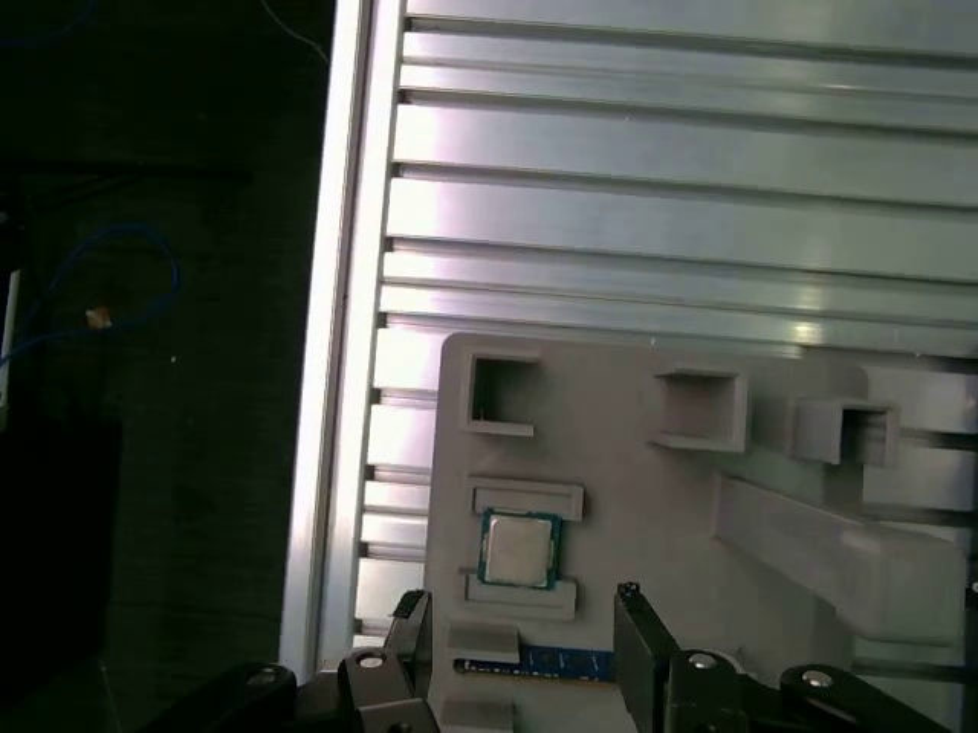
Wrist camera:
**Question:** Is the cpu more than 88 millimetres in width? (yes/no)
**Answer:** no

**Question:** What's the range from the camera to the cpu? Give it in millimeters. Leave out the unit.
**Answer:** 291

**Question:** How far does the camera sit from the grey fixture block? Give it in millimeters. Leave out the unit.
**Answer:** 305

